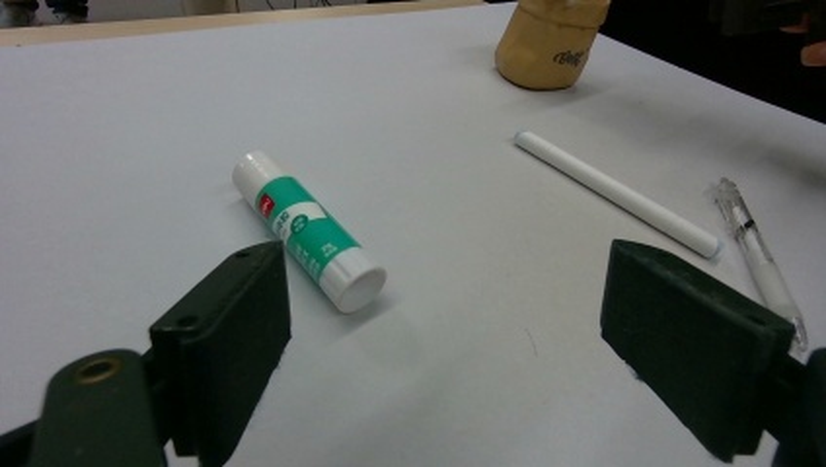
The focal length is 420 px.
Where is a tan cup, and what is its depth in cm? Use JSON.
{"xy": [542, 49], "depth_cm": 36.7}
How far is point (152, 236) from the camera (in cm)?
19.6
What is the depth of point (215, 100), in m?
0.295
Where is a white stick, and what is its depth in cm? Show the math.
Pixel: (608, 189)
Endpoints: (519, 134), (718, 252)
Apparent size = sqrt((718 - 519)^2 + (252 - 134)^2) = 231 px
Real size ≈ 14.3 cm
Distance = focal length * real size / apparent size = 420 * 14.3 / 231 = 26.0 cm
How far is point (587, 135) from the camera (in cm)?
34.1
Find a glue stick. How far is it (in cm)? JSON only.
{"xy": [322, 248], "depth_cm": 17.8}
